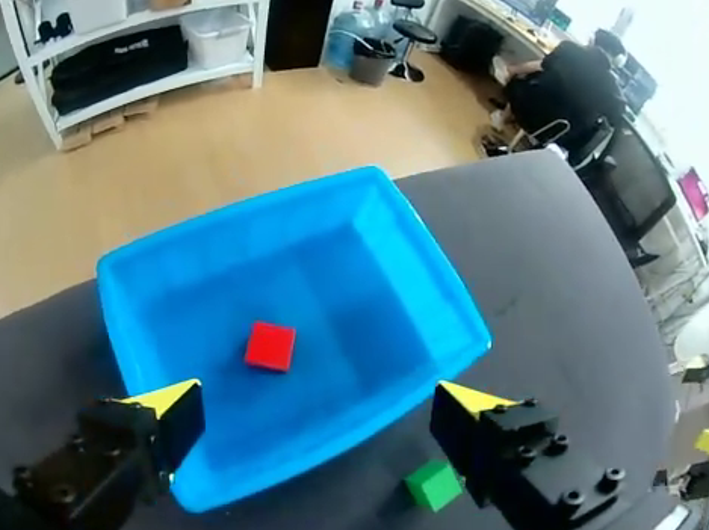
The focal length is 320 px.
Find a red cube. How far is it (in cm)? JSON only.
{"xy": [269, 342], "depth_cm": 20.9}
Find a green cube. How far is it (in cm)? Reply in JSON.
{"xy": [434, 485], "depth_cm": 18.5}
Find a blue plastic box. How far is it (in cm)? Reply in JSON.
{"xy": [330, 258], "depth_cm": 28.0}
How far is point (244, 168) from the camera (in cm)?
121.8
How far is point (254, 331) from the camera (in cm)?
21.0
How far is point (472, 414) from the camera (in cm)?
7.0
